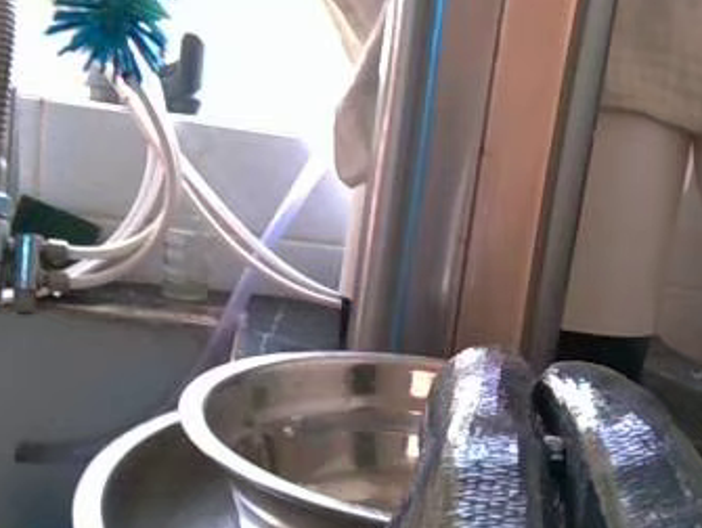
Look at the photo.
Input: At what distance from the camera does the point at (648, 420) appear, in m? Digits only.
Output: 0.075
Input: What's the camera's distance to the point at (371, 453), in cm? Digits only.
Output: 27.4
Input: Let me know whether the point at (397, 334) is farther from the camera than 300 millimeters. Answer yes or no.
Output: Yes.
